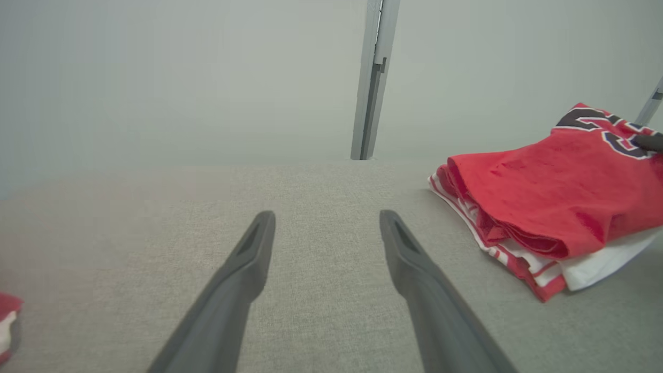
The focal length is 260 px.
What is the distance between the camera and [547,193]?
9.46 inches

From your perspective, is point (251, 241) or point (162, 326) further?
point (162, 326)

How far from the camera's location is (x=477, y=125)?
761mm

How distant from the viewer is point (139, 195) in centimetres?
29.8

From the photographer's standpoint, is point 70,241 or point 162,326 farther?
point 70,241

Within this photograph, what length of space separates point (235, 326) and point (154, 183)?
32.9 cm

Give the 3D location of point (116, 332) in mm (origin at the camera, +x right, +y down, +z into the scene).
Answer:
(-139, 94, 159)

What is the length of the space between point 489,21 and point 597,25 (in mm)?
335

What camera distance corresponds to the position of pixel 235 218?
26.6cm

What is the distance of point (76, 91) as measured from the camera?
532 millimetres

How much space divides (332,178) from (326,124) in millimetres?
349

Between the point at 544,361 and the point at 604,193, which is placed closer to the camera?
the point at 544,361

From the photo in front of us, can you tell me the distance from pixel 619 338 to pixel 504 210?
4.96 inches

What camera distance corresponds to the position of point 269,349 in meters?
0.16

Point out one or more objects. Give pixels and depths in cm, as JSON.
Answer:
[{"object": "garment", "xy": [557, 193], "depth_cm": 23.6}]

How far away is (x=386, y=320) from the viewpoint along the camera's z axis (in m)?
0.18

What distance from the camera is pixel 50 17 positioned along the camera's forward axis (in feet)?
1.52

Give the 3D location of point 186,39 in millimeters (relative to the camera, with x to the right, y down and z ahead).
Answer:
(-292, -295, 533)
